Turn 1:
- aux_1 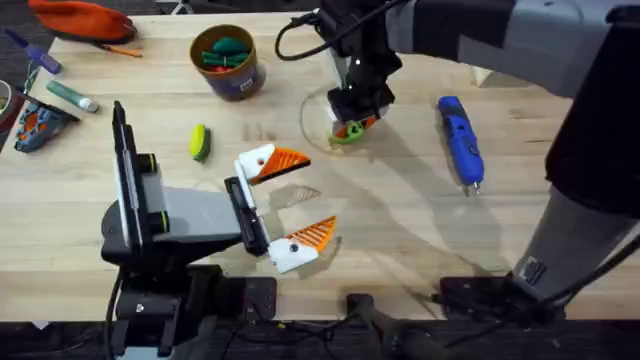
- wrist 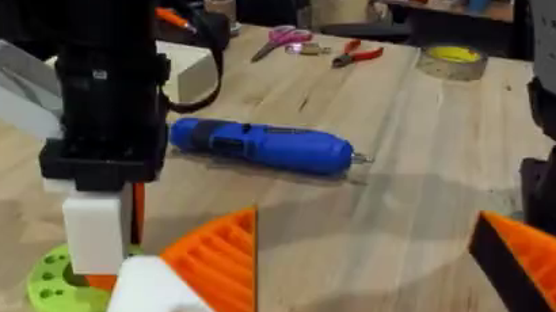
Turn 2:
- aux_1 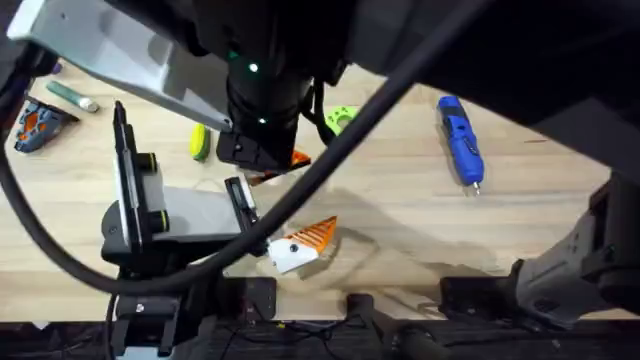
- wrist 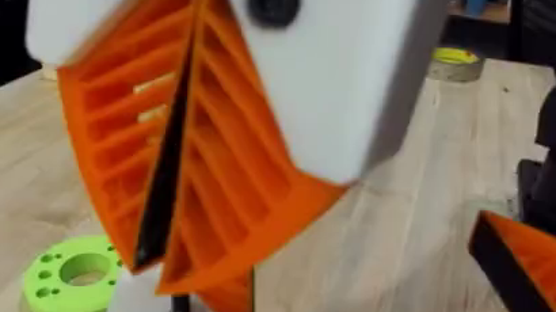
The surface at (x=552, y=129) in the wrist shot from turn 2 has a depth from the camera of 43.0 centimeters.
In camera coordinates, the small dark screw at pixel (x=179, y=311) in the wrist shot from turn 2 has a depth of 13.0 centimeters.
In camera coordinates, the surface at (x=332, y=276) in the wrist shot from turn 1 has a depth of 40.3 centimeters.
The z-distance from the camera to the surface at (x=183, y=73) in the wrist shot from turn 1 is 66.6 centimeters.
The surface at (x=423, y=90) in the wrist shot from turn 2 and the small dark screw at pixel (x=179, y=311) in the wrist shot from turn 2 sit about 70.5 centimeters from each other.
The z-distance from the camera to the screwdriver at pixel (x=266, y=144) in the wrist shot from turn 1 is 52.6 centimeters.
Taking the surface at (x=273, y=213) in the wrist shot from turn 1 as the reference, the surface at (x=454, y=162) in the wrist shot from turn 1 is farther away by 10.5 centimeters.
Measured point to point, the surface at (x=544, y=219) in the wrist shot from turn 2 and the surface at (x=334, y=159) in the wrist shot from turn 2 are 44.0 centimeters apart.
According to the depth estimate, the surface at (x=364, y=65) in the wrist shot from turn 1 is 85.7 centimeters from the camera.
